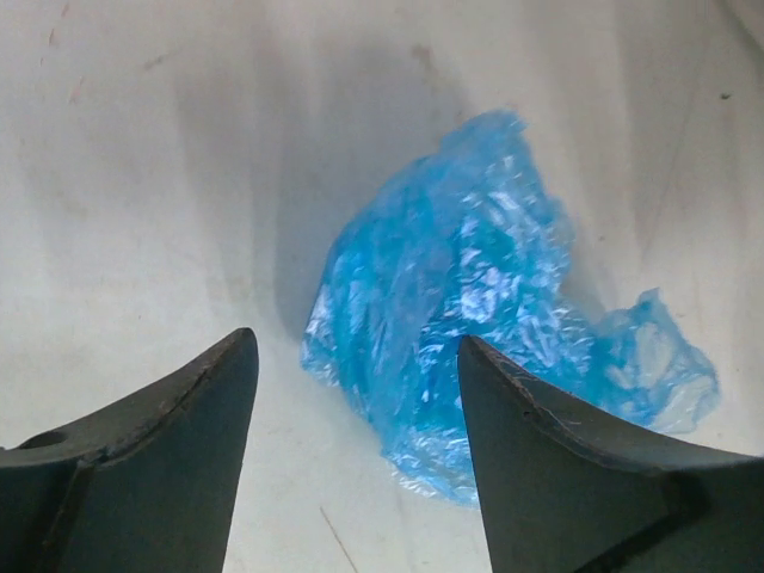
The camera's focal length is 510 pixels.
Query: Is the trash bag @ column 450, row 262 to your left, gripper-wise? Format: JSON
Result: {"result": false}
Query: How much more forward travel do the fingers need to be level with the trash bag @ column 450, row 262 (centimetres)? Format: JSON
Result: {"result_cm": 4.9}
